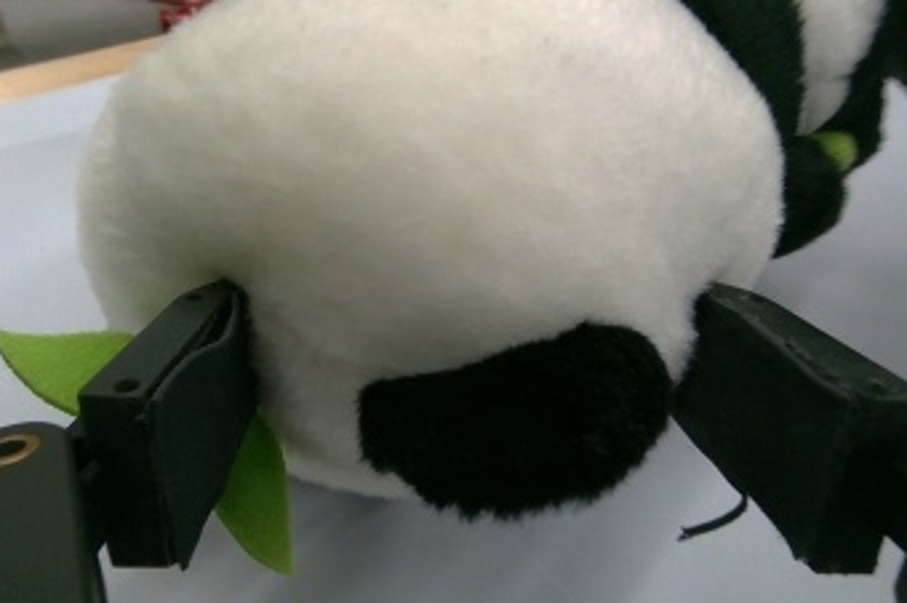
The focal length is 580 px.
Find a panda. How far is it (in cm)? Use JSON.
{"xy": [473, 153], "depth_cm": 9.0}
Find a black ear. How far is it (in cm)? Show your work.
Position in the image: (518, 433)
Opposite edges: (499, 354), (542, 508)
Size in the image = sqrt((542 - 499)**2 + (508 - 354)**2) = 160 px
Actual size ~ 2.1 cm
Depth = focal length * actual size / size in the image = 580 * 2.1 / 160 = 7.6 cm
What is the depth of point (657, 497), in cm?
16.1
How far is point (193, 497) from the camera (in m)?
0.07
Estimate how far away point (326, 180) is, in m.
0.09
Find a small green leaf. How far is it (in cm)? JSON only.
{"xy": [254, 516], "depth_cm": 9.7}
